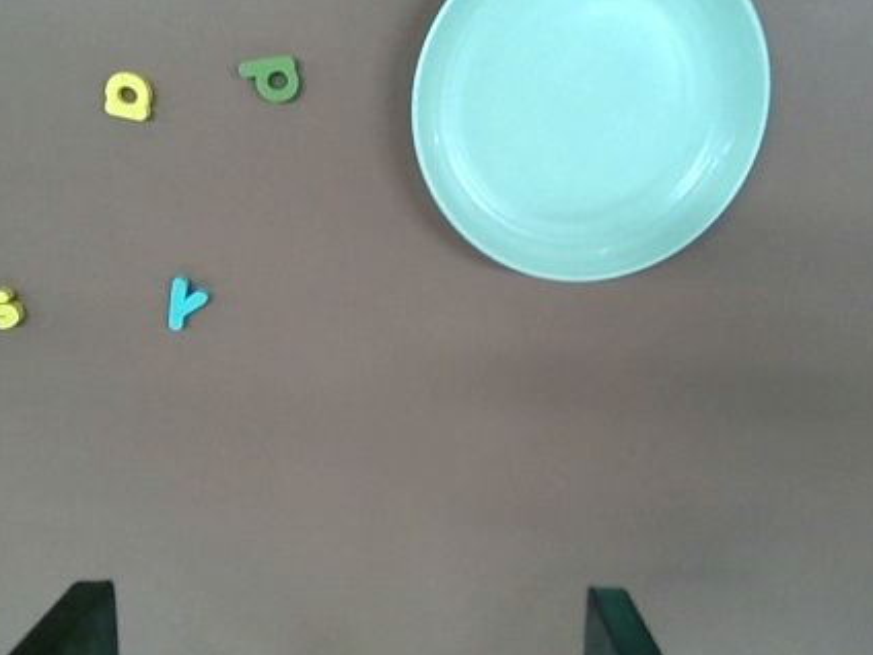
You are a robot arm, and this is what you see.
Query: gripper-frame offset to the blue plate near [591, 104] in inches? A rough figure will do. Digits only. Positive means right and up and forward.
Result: 5, 6, 12
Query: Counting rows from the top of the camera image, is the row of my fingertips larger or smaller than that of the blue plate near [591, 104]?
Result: larger
